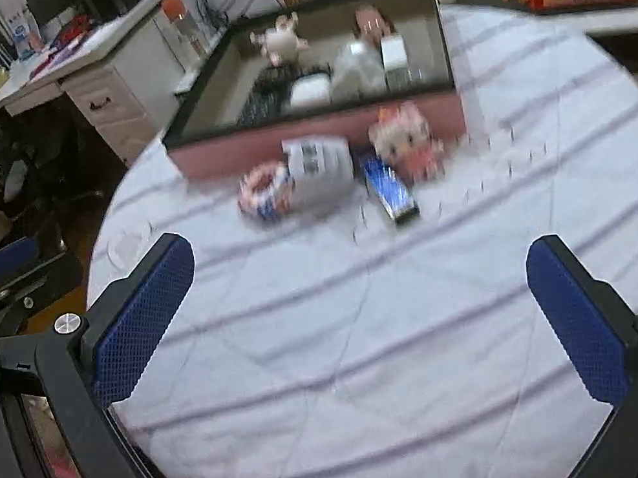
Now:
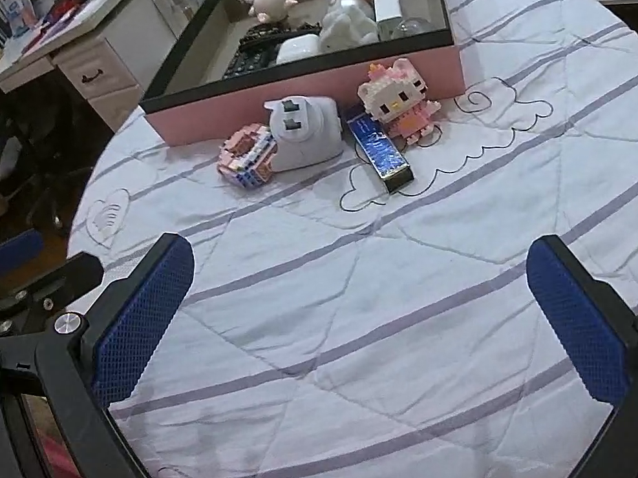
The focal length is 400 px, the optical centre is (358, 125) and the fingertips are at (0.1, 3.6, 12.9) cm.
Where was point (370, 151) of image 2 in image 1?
[380, 189]
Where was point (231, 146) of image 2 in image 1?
[251, 185]
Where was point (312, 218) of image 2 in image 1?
[327, 250]
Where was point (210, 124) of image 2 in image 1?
[228, 162]
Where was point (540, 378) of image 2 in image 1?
[533, 386]
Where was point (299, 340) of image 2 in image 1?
[318, 358]
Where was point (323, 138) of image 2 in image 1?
[337, 178]
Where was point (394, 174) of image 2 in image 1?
[402, 210]
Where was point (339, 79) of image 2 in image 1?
[350, 121]
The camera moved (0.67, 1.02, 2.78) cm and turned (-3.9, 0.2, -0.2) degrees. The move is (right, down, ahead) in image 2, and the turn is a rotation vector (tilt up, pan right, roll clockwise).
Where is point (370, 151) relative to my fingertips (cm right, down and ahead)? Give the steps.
Same point in image 1: (380, 189)
Lens distortion: too large to triangulate
Depth by eye ≈ 26.6 cm
Right of the camera = (x − centre x) × depth / focal length = (370 − 358) × 26.6 / 400 = 0.8 cm
Down from the camera = (y − centre y) × depth / focal length = (151 − 125) × 26.6 / 400 = 1.7 cm
From the fingertips = (right, down, depth) − fingertips = (0.8, 1.7, 26.6) − (0.1, 3.6, 12.9) = (0.7, -1.9, 13.7) cm
Would the fingertips close on that exact spot? no
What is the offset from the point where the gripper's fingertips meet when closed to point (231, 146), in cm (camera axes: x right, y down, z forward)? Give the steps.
Same point in image 1: (251, 185)
Lens distortion: small
With the camera's turn undone = (251, 185) rotated by (3.9, -0.2, 0.2) degrees = (250, 157)
Parallax in x = 250 − 231 = 19 px
Pixels from centre = 250 − 358 = -108 px
Depth = (focal length × move right − pixels from centre × move ahead) / parallax = (400 × 0.67 − (-108) × 2.78) / 19 = (268 − (-300.24)) / 19 = 568.24 / 19 = 29.9 cm
Right of the camera ≈ -9.9 cm
Down from the camera ≈ 1.7 cm
From the fingertips = (right, down, depth) − fingertips = (-9.9, 1.7, 29.9) − (0.1, 3.6, 12.9) = (-10.0, -1.9, 17.0) cm
Would the fingertips close on that exact spot? no
